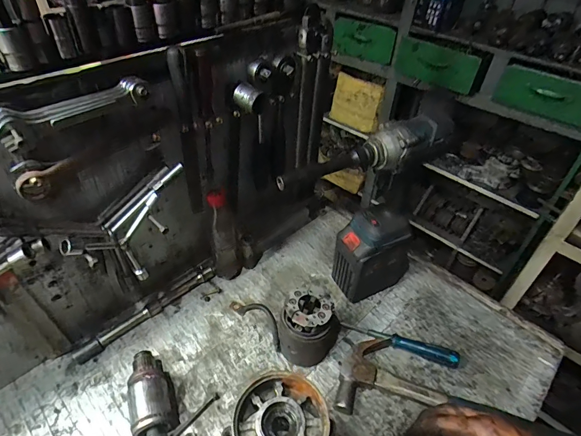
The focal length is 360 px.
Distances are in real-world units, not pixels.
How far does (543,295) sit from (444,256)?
0.48 m

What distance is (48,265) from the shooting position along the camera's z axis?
0.49 meters

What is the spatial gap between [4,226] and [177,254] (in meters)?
0.30

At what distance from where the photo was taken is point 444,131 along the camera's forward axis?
1401mm

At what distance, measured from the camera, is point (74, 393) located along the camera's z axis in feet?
1.76

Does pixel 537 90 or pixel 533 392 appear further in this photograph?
pixel 537 90

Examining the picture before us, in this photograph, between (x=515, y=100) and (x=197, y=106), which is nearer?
(x=197, y=106)

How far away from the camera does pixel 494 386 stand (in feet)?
1.86

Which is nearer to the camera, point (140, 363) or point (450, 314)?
point (140, 363)

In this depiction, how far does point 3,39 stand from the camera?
0.33 metres

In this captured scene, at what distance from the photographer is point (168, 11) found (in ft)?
1.41

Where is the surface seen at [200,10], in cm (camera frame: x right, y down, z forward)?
(-11.3, -26.0, 45.5)

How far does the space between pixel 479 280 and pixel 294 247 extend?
1105 millimetres

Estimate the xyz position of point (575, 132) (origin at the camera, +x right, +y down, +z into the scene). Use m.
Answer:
(0.821, -0.245, 1.042)

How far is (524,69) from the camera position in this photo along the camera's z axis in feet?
3.46

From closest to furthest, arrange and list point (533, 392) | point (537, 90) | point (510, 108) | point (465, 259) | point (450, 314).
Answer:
point (533, 392)
point (450, 314)
point (537, 90)
point (510, 108)
point (465, 259)

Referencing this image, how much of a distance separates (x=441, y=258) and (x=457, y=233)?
5.85 inches

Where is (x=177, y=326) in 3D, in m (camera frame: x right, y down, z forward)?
(-0.195, 0.186, 0.623)

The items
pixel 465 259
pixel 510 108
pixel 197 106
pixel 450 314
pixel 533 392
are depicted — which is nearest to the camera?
pixel 197 106

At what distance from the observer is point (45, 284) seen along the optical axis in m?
0.50

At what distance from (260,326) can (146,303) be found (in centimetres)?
21.3

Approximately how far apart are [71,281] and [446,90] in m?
1.32

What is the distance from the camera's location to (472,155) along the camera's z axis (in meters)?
1.36
